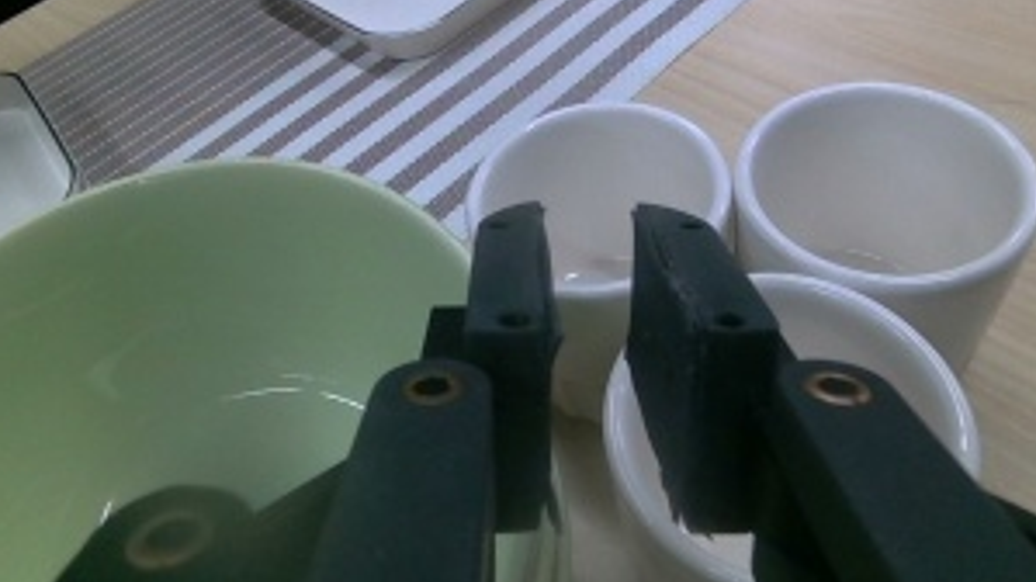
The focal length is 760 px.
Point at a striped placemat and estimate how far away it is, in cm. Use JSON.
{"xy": [209, 74], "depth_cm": 37.3}
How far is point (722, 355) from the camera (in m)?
0.075
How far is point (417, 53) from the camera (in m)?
0.344
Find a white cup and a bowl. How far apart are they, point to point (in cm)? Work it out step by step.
White cup: at (888, 185), depth ≈ 19.8 cm
Bowl: at (836, 323), depth ≈ 15.0 cm
Difference in the image plane ≈ 4.5 cm
Depth difference = 19.8 - 15.0 = 4.8 cm
Total distance = √(difference in the image plane² + depth difference²) = √(4.5² + 4.8²) = 6.6 cm
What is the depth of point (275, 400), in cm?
18.2
